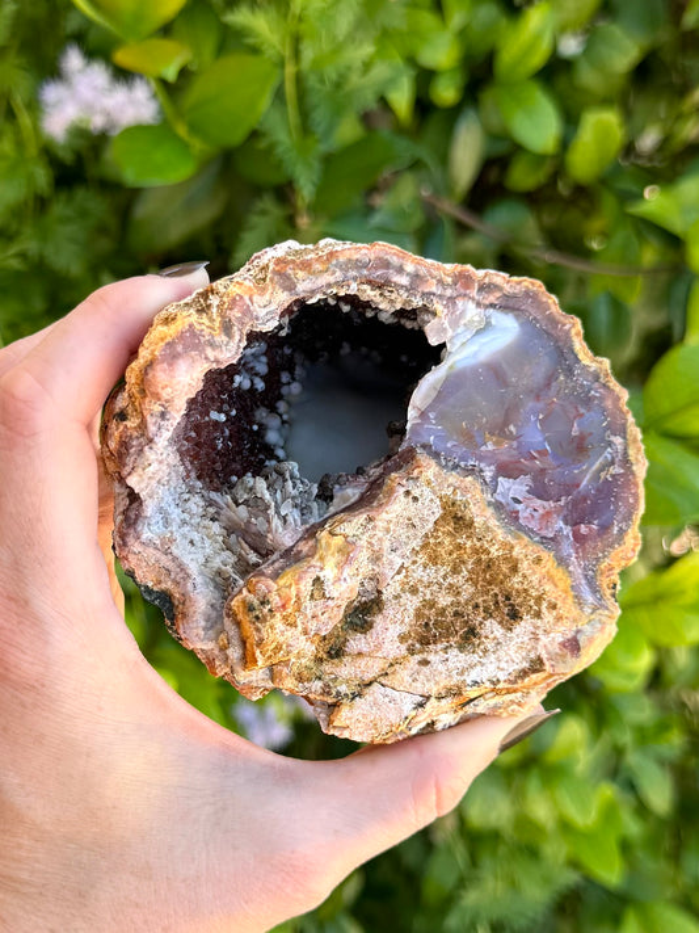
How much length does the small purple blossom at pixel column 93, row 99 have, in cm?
4.3 centimetres
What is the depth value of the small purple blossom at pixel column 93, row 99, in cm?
42.3 centimetres
